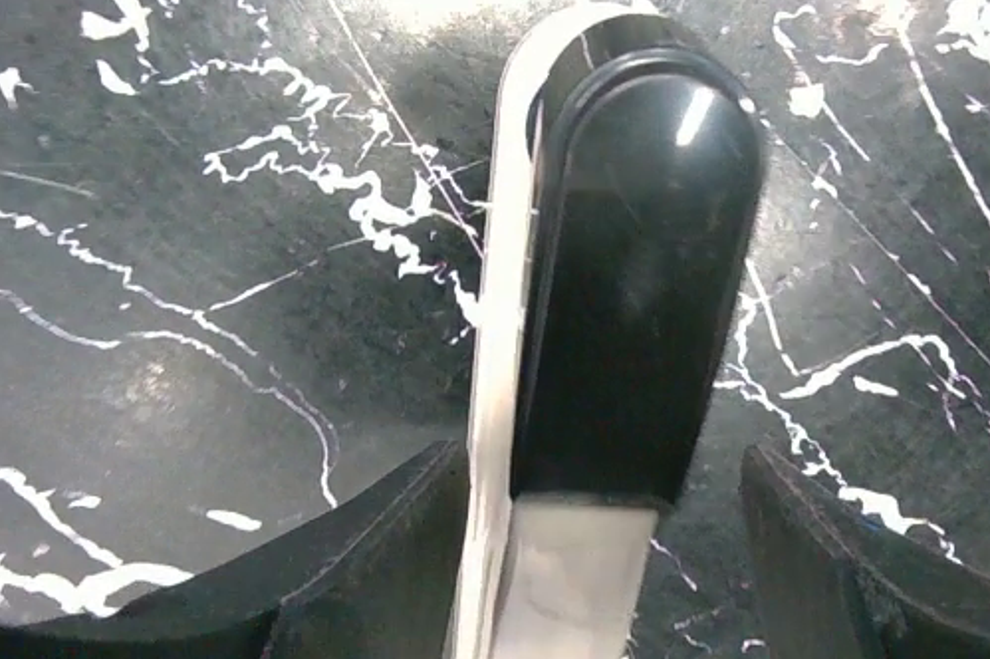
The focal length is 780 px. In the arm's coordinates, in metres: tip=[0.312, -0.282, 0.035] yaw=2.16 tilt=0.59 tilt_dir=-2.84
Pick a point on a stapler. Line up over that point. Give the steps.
Stapler: at (618, 340)
Spot straight below the gripper: (602, 462)
Offset right in the image ≈ -0.005 m (measured in the arm's xy plane; from this camera angle, the point appears right of the landing spot)
Offset up in the image ≈ 0.036 m
Image right, in the arm's axes = (cos(yaw), sin(yaw)) = (cos(2.16), sin(2.16)) = (-0.556, 0.831)
Image up, in the arm's axes = (-sin(yaw), cos(yaw)) = (-0.831, -0.556)
Move = offset right * image right + offset up * image up = -0.005 * (-0.556, 0.831) + 0.036 * (-0.831, -0.556) = (-0.027, -0.024) m
Goal = tip + move = (0.312, -0.282) + (-0.027, -0.024) = (0.285, -0.306) m
Length of the move = sqrt((-0.027)^2 + (-0.024)^2) = 0.036 m
Lined up to begin with (within 0.02 m)? 0.036 >= 0.02, so no
